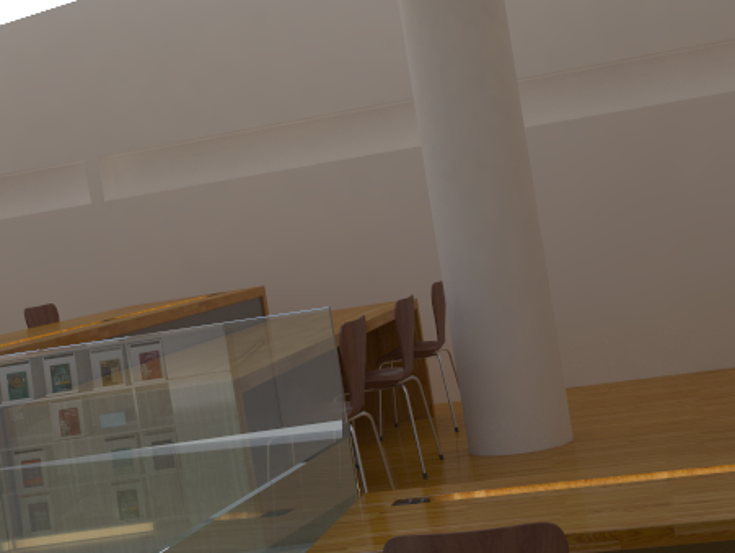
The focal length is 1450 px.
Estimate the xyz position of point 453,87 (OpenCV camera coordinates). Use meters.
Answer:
(0.34, -0.76, 5.83)

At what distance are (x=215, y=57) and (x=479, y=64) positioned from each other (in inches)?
100.0

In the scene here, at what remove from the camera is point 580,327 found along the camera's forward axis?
7678mm

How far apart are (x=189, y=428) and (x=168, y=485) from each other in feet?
0.60

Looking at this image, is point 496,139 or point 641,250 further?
point 641,250

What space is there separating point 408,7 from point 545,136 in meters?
1.93

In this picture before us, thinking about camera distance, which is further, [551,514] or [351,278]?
[351,278]

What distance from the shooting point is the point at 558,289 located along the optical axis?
7690mm

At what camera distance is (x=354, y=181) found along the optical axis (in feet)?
25.8

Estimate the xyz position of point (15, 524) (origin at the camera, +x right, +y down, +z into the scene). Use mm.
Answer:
(-1068, 753, 4323)

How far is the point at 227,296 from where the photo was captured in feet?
22.3

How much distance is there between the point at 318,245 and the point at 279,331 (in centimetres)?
377

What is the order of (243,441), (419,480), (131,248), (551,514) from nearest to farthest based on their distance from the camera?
1. (551,514)
2. (243,441)
3. (419,480)
4. (131,248)

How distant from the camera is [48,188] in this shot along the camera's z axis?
8.47 meters

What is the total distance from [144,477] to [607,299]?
3908 mm

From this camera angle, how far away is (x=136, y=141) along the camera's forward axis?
8.11 m

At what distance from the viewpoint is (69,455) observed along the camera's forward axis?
4.29 meters

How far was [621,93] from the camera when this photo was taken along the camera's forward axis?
7.78 m

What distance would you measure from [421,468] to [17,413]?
2.02m

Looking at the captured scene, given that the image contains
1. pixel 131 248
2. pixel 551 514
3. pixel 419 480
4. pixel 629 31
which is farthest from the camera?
pixel 131 248

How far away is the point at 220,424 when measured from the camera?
4.22 m

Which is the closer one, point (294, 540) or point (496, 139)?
point (294, 540)

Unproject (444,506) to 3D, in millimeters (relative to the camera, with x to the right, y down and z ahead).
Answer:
(197, 599, 3807)
